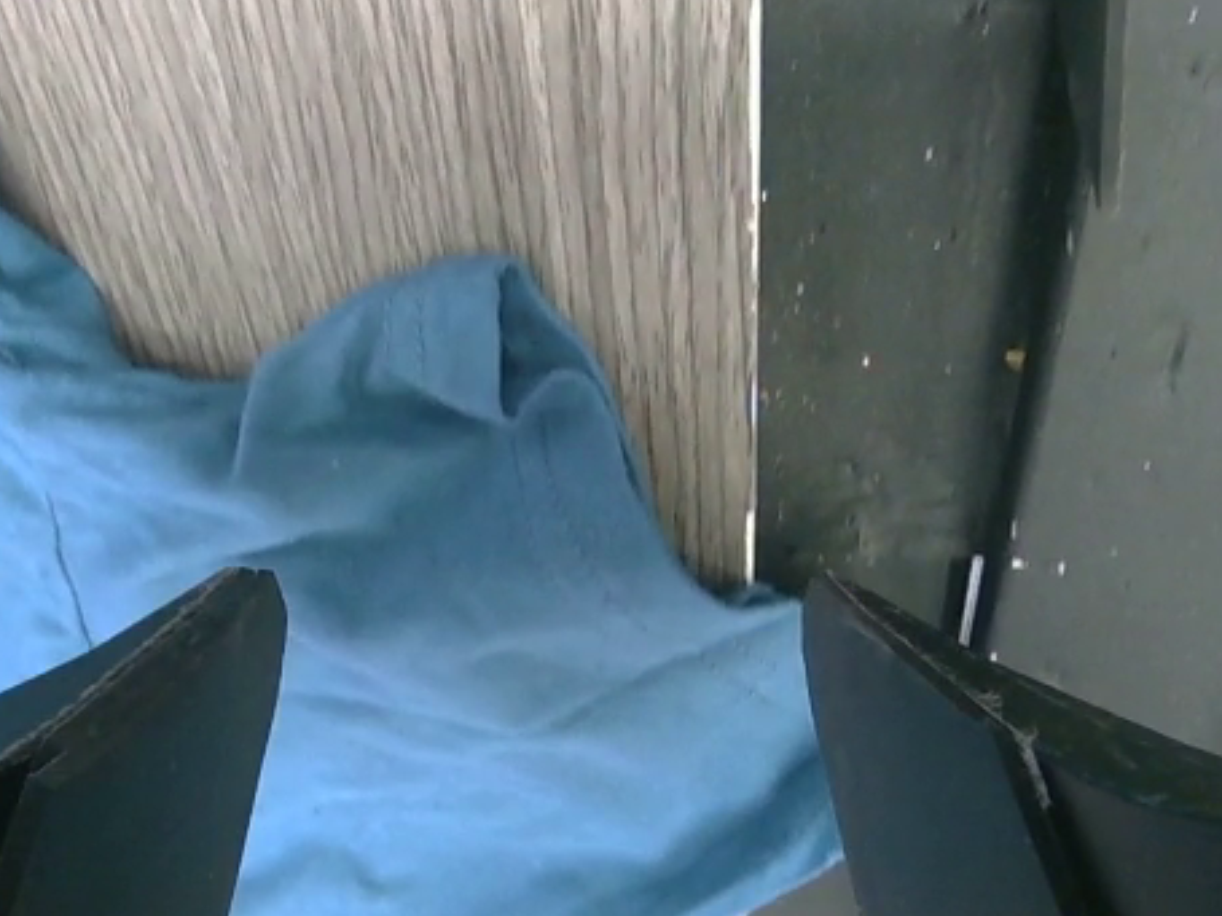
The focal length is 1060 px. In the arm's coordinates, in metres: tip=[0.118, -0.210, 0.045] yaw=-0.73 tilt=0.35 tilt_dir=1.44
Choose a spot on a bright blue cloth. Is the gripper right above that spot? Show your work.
Bright blue cloth: pixel (546, 769)
Going straight down, the gripper lands at: (574, 490)
Offset right in the picture ≈ -0.006 m
Offset up in the picture ≈ -0.076 m
Picture right, in the arm's axes = (cos(yaw), sin(yaw)) = (cos(-0.73), sin(-0.73)) = (0.745, -0.667)
Picture up, in the arm's axes = (-sin(yaw), cos(yaw)) = (0.667, 0.745)
Move = offset right × picture right + offset up × picture up = -0.006 × (0.745, -0.667) + (-0.076) × (0.667, 0.745) = (-0.055, -0.053) m
Target = tip + move = (0.118, -0.210) + (-0.055, -0.053) = (0.063, -0.263) m
Distance to move = √((-0.055)² + (-0.053)²) = 0.076 m
Lined up (within 0.02 m)? 0.076 ≥ 0.02, so no
